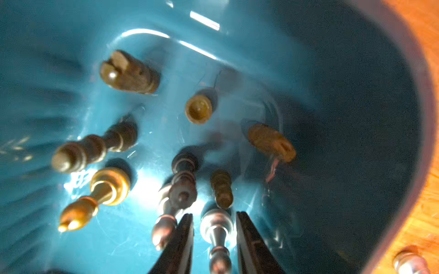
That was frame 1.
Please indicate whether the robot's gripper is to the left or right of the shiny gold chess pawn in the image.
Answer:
right
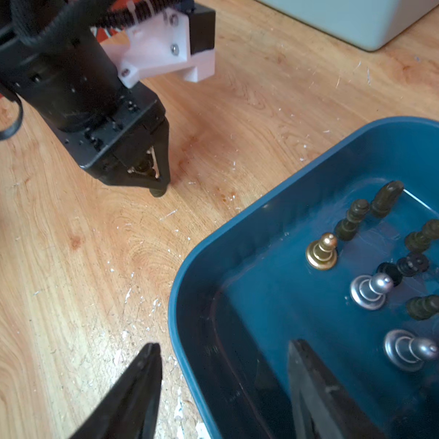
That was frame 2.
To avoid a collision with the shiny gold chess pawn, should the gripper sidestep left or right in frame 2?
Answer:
left
